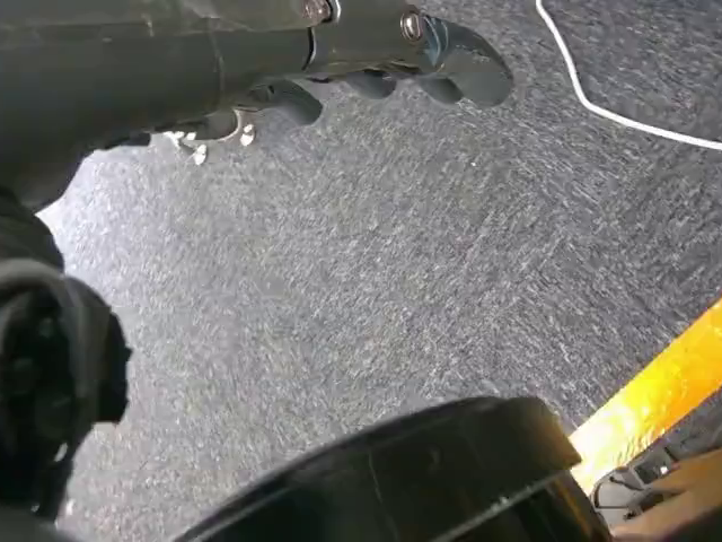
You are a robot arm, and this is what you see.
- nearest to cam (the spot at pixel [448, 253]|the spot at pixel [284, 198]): the spot at pixel [448, 253]
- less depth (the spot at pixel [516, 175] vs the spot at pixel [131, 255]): the spot at pixel [516, 175]
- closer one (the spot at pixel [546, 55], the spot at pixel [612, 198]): the spot at pixel [612, 198]
